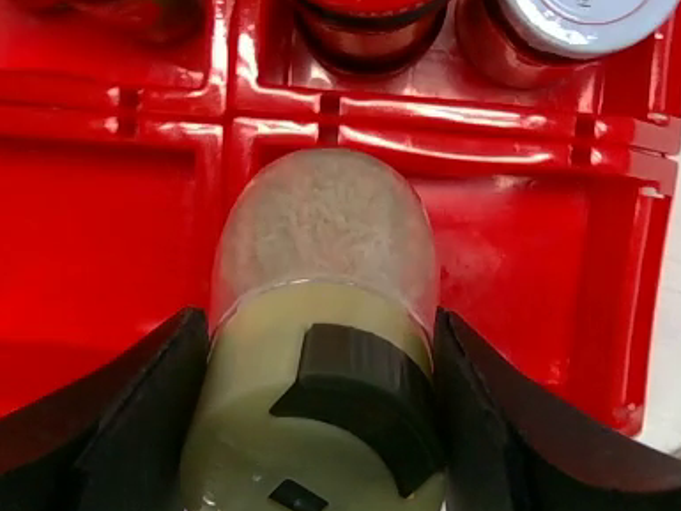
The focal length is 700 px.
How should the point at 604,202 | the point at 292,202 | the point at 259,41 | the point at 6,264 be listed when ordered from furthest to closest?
the point at 6,264 > the point at 604,202 > the point at 259,41 > the point at 292,202

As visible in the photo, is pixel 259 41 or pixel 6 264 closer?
pixel 259 41

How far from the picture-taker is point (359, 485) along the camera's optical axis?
11.7cm

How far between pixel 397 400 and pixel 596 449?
0.041m

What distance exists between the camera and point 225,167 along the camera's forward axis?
9.57 inches

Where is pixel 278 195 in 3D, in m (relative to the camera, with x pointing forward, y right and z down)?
(0.180, -0.016, -0.016)

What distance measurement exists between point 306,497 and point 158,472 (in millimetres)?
26

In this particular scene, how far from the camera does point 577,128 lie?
23.8 cm

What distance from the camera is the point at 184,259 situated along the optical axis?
322 mm

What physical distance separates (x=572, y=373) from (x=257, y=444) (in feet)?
0.784

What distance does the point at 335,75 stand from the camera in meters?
0.305

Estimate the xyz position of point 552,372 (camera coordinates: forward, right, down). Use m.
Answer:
(0.327, 0.101, 0.055)

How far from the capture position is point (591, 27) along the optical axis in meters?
0.215

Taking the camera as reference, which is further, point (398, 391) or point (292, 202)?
point (292, 202)

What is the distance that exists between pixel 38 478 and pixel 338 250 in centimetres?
9.0

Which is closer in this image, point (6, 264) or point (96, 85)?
point (96, 85)

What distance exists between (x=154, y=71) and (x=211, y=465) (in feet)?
0.774

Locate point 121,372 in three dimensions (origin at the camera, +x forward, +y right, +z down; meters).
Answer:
(0.105, -0.033, 0.018)

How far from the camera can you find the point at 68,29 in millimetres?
312

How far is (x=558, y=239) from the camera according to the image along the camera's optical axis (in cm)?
31.9

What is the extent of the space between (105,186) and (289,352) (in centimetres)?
22.9

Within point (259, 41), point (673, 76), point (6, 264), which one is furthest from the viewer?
point (6, 264)

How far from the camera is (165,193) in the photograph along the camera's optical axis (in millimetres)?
318
